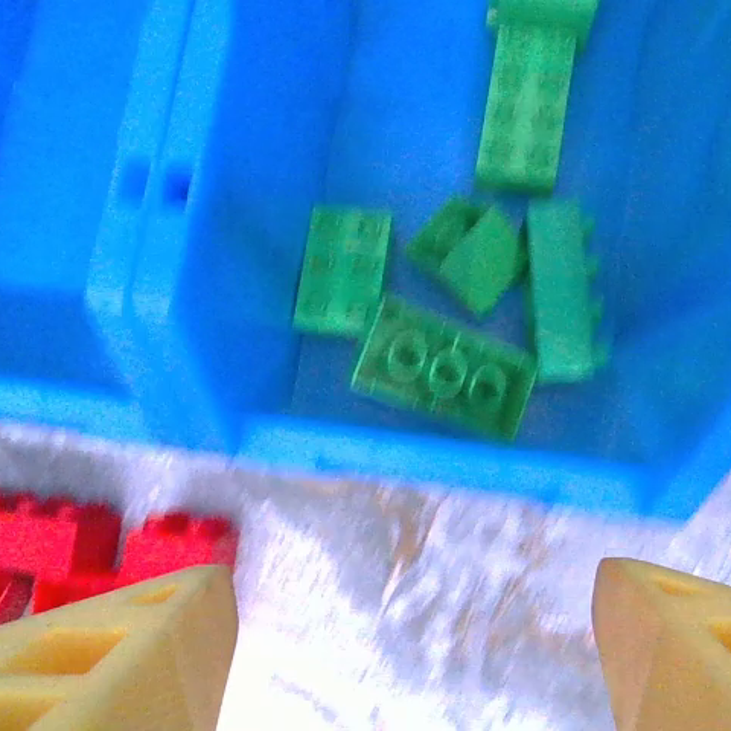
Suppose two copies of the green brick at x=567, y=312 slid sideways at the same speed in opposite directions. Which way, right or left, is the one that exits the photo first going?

Right.

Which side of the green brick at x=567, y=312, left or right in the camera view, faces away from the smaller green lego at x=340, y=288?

Right.

